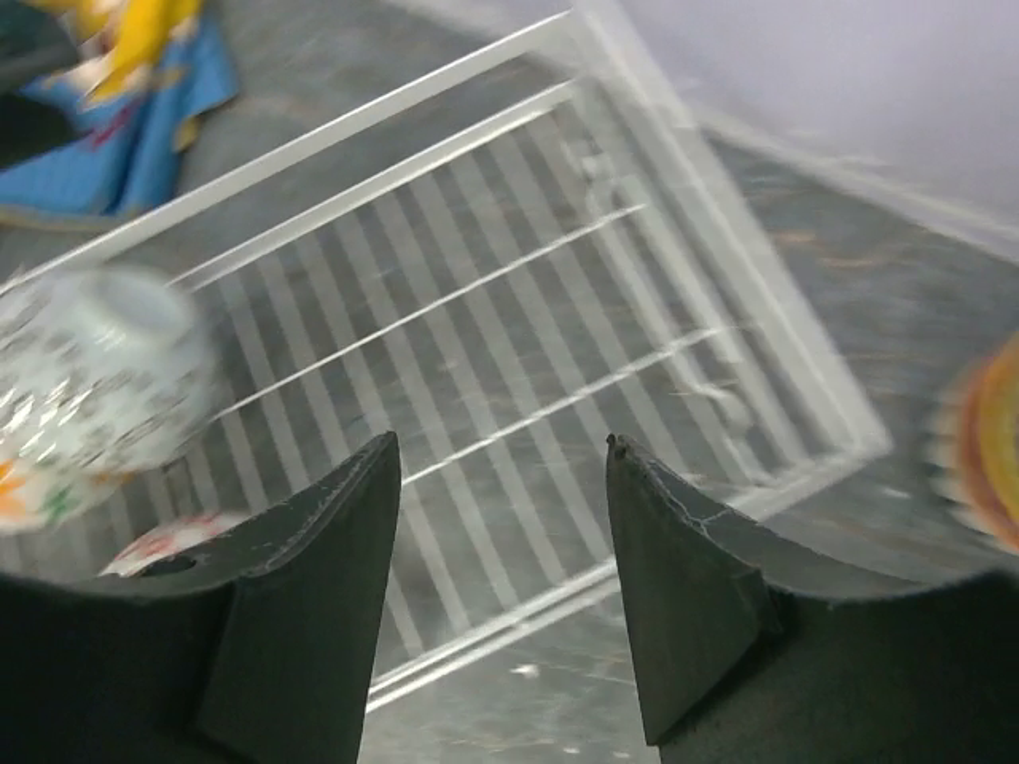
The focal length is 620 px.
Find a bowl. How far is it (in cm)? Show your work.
Pixel: (112, 382)
Edges: (111, 268), (111, 473)
Apparent size = 473 − 268 = 205 px
True size ≈ 9.9 cm
Depth = focal length × true size / apparent size = 620 × 9.9 / 205 = 29.9 cm
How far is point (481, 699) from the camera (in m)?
0.343
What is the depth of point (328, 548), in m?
0.088
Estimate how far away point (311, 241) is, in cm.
42.8
